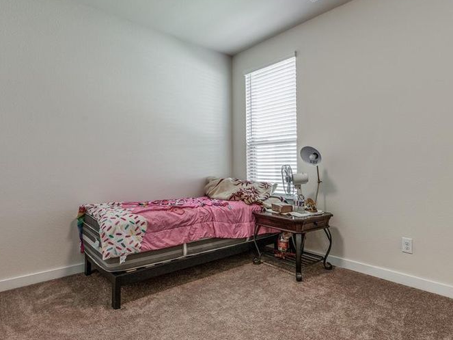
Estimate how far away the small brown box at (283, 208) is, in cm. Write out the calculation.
Opposite edges: (271, 208), (292, 208)
Actual size ~ 20.8 cm
Apparent size = 292 - 271 = 21 px
Focal length ~ 290 px
Distance from the camera = focal length * actual size / apparent size = 290 * 20.8 / 21 = 287.2 cm
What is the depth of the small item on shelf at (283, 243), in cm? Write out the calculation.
Opposite edges: (285, 232), (281, 258)
Actual size ~ 27.6 cm
Apparent size = sqrt((285 - 281)**2 + (258 - 232)**2) = 26 px
Distance from the camera = focal length * actual size / apparent size = 290 * 27.6 / 26 = 307.8 cm
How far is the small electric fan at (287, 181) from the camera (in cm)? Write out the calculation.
Opposite edges: (286, 164), (289, 195)
Actual size ~ 33.1 cm
Apparent size = sqrt((289 - 286)**2 + (195 - 164)**2) = 31 px
Distance from the camera = focal length * actual size / apparent size = 290 * 33.1 / 31 = 309.6 cm
